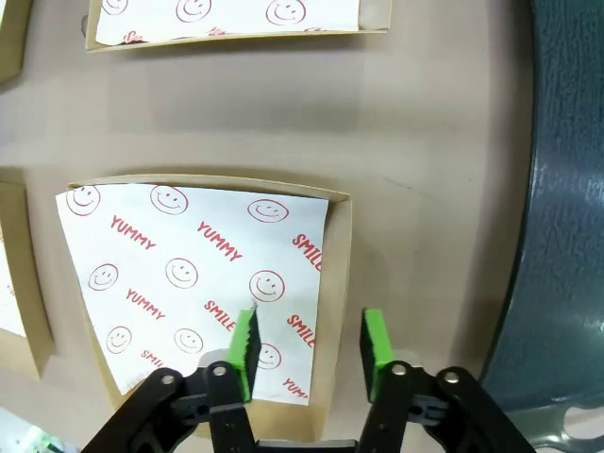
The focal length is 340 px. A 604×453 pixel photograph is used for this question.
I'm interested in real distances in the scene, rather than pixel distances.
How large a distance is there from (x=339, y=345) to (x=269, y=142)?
0.104 metres

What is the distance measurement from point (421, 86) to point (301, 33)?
5.8 cm

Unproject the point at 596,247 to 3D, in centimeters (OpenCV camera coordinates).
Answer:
(16.7, 0.7, 14.3)

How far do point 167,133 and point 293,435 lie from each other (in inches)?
7.27

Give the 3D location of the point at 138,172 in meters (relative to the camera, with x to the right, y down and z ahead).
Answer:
(-0.086, -0.033, 0.162)

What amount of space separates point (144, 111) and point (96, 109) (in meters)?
0.033

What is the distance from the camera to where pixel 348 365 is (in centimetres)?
18.2

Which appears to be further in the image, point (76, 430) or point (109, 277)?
point (76, 430)

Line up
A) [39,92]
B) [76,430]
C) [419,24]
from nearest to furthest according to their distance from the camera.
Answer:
[419,24]
[39,92]
[76,430]

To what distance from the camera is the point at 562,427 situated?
167 mm

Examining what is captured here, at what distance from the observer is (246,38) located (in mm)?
133

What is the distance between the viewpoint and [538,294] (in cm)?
15.3

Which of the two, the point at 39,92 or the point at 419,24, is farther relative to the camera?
the point at 39,92

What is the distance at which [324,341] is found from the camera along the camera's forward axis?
17.2cm

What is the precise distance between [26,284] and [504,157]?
0.962 ft

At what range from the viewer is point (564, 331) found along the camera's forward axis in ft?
0.516

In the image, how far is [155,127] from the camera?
155 millimetres

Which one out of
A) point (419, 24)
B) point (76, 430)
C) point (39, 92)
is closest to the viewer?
point (419, 24)

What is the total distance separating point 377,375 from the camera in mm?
107

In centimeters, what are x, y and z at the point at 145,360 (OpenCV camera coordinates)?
(-9.9, 7.8, 19.1)

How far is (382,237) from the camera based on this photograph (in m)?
0.160

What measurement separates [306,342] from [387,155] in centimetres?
10.5

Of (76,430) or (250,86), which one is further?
(76,430)
